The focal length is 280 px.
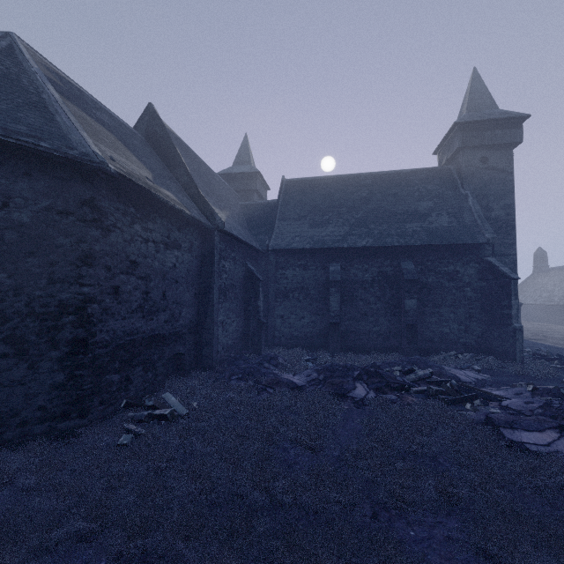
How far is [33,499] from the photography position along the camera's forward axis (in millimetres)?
4809

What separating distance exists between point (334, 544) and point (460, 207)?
65.1 feet

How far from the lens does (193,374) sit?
1236 centimetres

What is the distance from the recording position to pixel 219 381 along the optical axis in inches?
446

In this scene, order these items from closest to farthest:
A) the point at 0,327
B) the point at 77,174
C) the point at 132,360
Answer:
the point at 0,327 → the point at 77,174 → the point at 132,360

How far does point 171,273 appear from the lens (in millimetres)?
10891

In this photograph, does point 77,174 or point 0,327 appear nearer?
point 0,327

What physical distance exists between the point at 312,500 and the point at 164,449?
3.25 meters

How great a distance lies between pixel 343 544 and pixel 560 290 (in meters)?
54.9

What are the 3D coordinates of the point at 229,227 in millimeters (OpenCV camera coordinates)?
(-2743, -2835, 14750)

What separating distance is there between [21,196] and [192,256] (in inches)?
248

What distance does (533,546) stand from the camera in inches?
153

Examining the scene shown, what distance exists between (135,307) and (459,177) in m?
21.5

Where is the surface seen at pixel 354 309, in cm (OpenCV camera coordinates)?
(459, 175, 1781)

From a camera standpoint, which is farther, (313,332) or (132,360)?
(313,332)

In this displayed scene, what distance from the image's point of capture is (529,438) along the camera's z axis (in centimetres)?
702

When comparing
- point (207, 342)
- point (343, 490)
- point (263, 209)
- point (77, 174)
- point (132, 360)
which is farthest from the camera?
point (263, 209)

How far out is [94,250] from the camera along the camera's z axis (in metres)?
7.51

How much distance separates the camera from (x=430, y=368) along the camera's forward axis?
525 inches

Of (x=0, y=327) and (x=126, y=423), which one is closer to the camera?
(x=0, y=327)

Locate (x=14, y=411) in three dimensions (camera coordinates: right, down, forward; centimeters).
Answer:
(-609, 294, 642)

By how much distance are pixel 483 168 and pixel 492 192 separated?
171 cm

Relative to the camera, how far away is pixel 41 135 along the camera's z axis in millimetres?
6934
